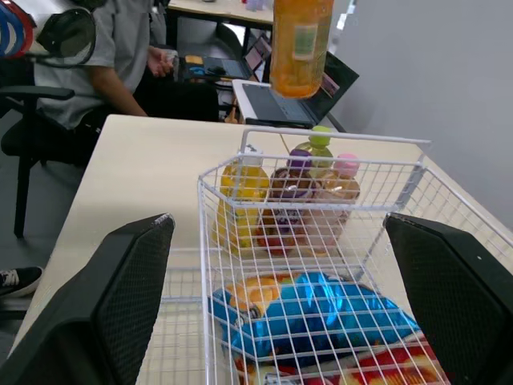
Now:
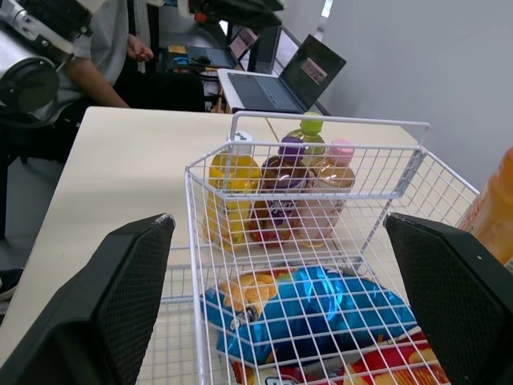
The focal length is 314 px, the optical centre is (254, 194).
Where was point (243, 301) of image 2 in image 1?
[247, 302]
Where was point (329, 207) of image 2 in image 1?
[332, 217]
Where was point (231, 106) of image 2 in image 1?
[244, 116]
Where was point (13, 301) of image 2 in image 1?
[36, 295]
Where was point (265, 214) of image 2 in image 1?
[272, 222]
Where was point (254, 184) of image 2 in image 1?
[263, 193]
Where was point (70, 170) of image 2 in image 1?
[90, 174]
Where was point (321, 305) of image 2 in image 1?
[319, 307]
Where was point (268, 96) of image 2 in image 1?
[281, 107]
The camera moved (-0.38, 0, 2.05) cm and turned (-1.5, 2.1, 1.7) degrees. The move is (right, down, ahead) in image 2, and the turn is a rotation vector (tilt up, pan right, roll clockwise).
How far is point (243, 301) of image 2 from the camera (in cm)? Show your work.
Match in image 1: (247, 302)
Lens distortion: small
Without the rotation = (247, 302) rotated by (1.5, -2.1, -1.7) degrees = (239, 293)
Disparity in y = 293 - 301 = -8 px, too small to triangulate
Depth by eye ~ 25.1 cm
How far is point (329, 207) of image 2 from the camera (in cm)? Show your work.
Match in image 1: (332, 217)
Lens distortion: small
Without the rotation = (332, 217) rotated by (1.5, -2.1, -1.7) degrees = (320, 206)
Disparity in x = 320 - 329 = -9 px, too small to triangulate
Depth by eye ~ 36.9 cm
